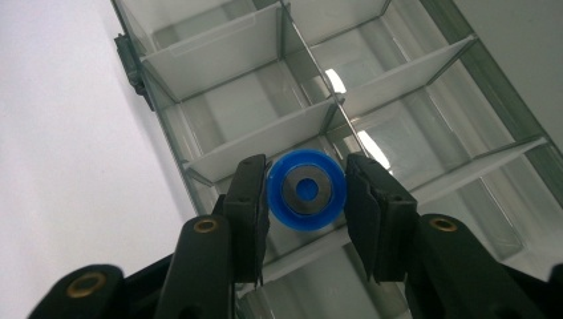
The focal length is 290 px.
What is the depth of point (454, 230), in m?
0.063
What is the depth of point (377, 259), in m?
0.073
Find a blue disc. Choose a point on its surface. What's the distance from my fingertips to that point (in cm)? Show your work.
Where the fingertips would meet: pixel (303, 176), depth ≈ 11.2 cm
Blue disc: pixel (303, 157), depth ≈ 9.0 cm
Forward = object depth - fingertip depth = 9.0 - 11.2 = -2.2 cm
Right of the fingertips ≈ -0.2 cm
Down from the fingertips ≈ -0.7 cm
Total distance = √(forward² + right² + down²) = √((-2.2)² + (-0.2)² + (-0.7)²) = 2.3 cm
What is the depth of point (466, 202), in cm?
14.3
